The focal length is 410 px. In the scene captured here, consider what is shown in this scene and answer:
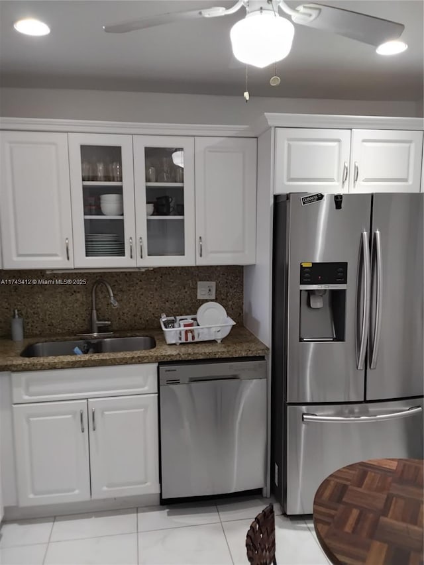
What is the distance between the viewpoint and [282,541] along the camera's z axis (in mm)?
2168

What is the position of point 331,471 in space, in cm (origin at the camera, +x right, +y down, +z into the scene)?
(67, 106, 231)

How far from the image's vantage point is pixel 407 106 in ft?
9.80

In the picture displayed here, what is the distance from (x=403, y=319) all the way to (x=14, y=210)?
228cm

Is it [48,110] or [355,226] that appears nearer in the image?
[355,226]

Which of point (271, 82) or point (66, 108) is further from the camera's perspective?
point (66, 108)

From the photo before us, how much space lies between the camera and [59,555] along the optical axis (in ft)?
6.81

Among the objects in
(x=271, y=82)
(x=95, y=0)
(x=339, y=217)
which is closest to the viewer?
(x=271, y=82)

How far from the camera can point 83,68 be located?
2318mm

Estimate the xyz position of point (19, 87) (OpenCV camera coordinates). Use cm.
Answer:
(-120, -122, 258)

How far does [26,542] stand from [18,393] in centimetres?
77

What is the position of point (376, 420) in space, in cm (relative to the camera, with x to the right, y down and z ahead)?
(91, 77, 229)

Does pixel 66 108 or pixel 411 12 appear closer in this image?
pixel 411 12

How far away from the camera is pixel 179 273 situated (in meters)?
2.90

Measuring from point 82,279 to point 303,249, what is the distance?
1.50 metres

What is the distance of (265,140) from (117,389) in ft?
5.43

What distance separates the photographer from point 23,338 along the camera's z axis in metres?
2.69

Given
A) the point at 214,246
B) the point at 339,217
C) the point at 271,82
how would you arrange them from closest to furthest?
the point at 271,82 → the point at 339,217 → the point at 214,246

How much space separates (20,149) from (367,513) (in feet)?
7.89

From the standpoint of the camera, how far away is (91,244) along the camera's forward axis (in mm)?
2510

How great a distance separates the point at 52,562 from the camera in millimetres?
2029

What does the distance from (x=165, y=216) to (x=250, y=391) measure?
1.18m

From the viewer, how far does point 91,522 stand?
2.31 m
